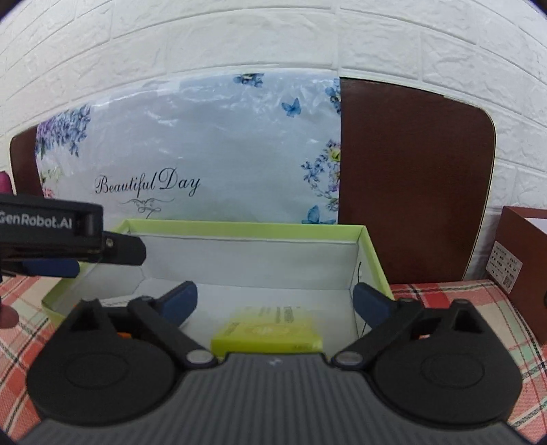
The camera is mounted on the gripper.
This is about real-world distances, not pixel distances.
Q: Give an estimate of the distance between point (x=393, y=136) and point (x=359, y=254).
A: 131 mm
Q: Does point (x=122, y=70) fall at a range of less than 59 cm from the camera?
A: yes
